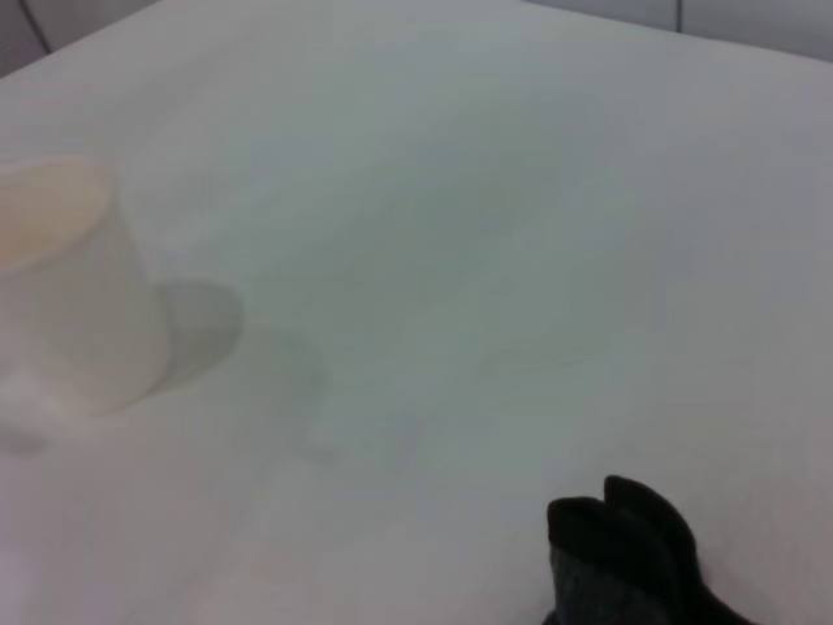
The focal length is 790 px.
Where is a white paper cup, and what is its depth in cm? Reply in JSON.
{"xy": [82, 319], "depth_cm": 28.2}
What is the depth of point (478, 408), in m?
0.291
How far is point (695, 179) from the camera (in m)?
0.368
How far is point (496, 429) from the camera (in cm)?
28.3
